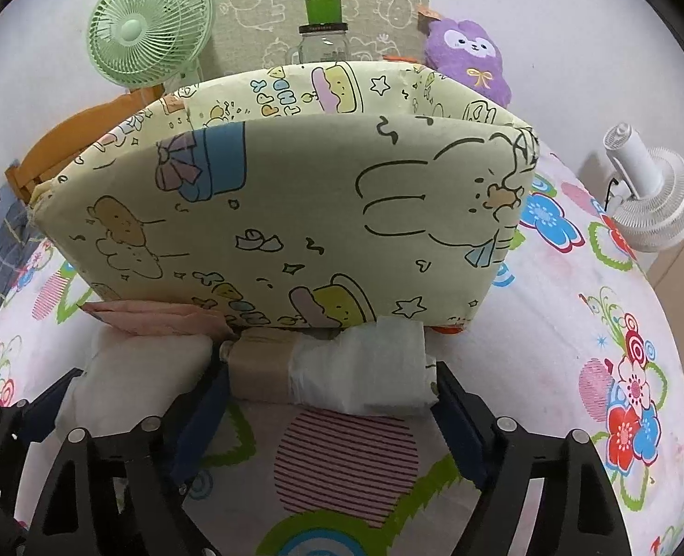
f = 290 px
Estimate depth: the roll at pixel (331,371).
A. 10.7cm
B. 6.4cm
A.
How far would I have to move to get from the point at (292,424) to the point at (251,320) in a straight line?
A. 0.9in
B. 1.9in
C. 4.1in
B.
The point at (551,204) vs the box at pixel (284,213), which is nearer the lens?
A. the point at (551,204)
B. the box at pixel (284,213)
B.
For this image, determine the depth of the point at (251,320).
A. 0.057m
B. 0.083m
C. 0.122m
C.
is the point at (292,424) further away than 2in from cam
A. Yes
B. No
A.
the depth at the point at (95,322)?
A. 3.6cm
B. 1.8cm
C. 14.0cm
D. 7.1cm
C.
